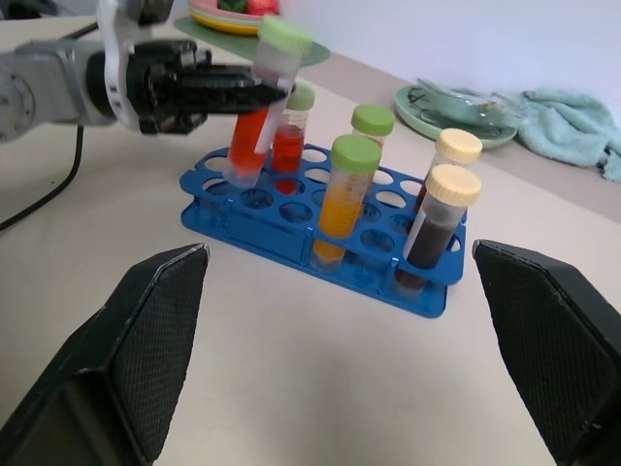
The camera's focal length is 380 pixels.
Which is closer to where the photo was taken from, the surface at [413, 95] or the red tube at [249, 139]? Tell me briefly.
The red tube at [249, 139].

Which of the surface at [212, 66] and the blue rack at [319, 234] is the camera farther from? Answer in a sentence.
I'd go with the blue rack at [319, 234].

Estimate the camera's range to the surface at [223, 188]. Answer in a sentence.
I'd estimate 32.1 centimeters.

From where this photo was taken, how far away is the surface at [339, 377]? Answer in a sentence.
Its depth is about 25.4 centimeters.

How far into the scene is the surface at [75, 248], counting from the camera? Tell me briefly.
Depth: 30.0 centimeters.

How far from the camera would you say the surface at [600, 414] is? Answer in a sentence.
I'd say 6.0 centimeters.

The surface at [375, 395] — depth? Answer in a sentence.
Its depth is about 24.9 centimeters.

